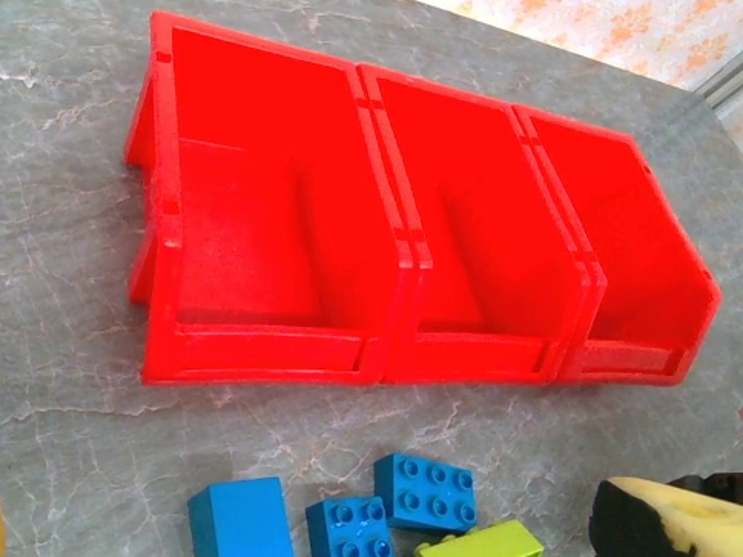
[request] How far forward, along the gripper's axis, is the bins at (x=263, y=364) from the tips of the jaws? A rough figure will do.
[reply] 6 inches.
[request] hmm, the bins... left of my hand or right?
[reply] Left.
